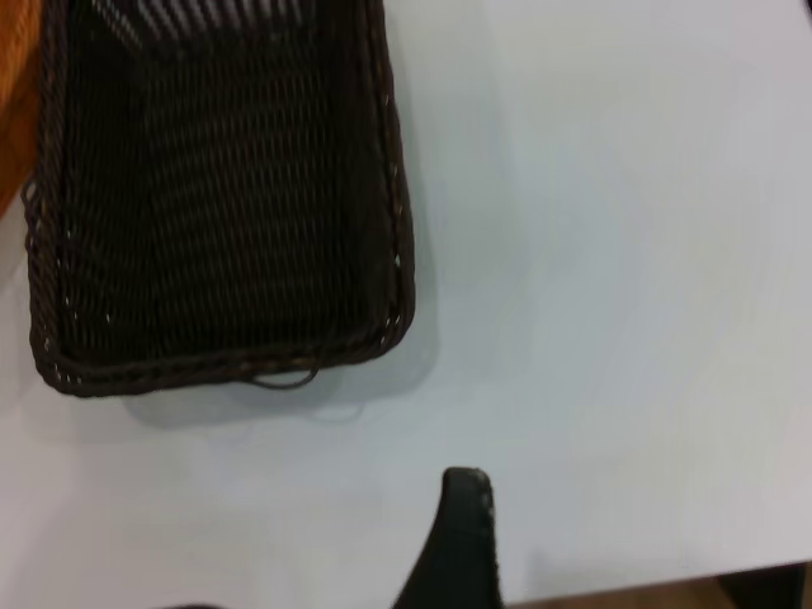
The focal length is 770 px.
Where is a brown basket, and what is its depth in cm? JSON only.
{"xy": [218, 215], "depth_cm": 50.1}
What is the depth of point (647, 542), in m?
0.42
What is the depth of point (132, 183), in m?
0.50
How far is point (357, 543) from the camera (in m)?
0.44
